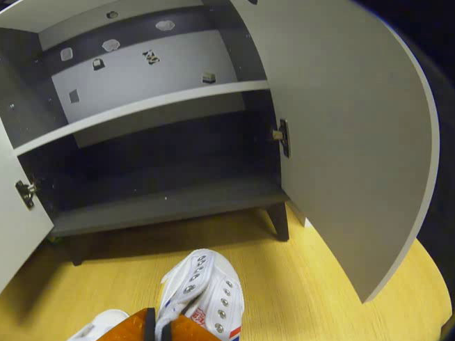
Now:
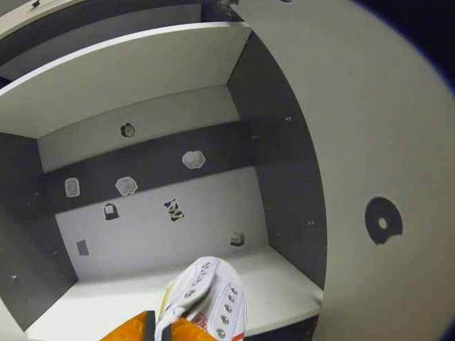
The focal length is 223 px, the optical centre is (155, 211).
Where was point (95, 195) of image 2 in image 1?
[85, 55]
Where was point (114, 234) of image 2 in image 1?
[100, 80]
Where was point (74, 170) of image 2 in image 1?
[67, 44]
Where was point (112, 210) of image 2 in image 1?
[99, 63]
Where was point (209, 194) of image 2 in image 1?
[180, 46]
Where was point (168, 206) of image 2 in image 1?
[145, 54]
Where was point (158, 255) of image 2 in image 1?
[140, 99]
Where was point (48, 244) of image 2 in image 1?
[44, 98]
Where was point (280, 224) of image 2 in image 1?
[240, 59]
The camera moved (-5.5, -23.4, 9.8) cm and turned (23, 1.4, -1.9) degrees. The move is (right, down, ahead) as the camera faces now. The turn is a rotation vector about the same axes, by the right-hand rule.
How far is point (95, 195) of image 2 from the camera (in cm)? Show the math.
Same point in image 1: (85, 55)
Lens distortion: too large to triangulate
Depth by eye ≈ 52.5 cm
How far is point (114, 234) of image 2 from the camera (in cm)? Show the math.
Same point in image 1: (100, 80)
Lens distortion: too large to triangulate
Depth by eye ≈ 53.6 cm
